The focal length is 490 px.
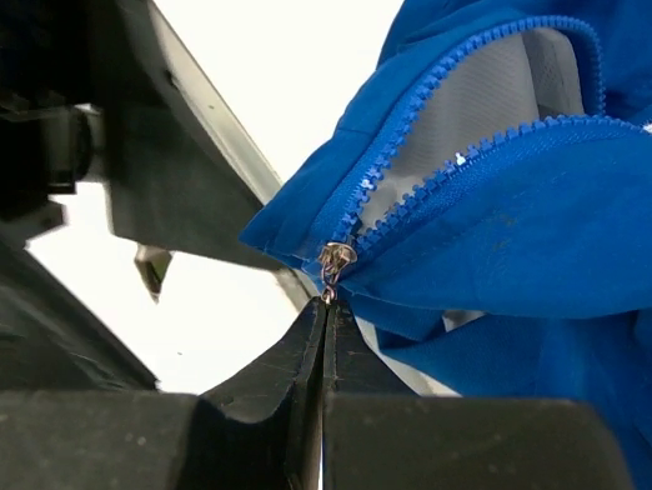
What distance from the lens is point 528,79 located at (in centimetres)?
16.5

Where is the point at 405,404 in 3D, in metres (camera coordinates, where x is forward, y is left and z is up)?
(0.033, -0.005, -0.011)

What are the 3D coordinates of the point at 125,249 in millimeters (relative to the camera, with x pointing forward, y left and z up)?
(503, 202, -4)

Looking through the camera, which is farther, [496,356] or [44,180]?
[496,356]

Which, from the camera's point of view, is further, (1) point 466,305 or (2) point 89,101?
(2) point 89,101

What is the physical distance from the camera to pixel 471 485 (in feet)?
0.097

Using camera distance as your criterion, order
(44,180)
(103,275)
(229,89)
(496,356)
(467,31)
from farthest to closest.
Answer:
1. (103,275)
2. (229,89)
3. (496,356)
4. (44,180)
5. (467,31)

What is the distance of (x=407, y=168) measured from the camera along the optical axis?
0.154m

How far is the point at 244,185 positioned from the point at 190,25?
0.998 ft

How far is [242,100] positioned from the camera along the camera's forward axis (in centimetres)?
38.3

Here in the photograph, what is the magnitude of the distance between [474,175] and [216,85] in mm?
315

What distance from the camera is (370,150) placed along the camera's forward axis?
0.437 feet

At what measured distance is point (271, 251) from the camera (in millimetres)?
153

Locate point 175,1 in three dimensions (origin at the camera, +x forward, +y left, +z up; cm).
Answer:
(43.1, 13.1, 21.2)

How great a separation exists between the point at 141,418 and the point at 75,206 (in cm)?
60.3

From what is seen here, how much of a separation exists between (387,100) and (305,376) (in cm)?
8.2

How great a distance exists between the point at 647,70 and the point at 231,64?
293mm

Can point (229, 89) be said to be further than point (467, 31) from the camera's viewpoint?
Yes

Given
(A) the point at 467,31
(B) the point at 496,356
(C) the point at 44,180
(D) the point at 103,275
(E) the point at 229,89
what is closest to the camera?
(A) the point at 467,31

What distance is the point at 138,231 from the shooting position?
0.197 meters

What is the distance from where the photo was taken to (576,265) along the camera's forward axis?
13.7 centimetres

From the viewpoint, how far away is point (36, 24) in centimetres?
15.8

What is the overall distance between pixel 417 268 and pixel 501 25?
2.96 inches
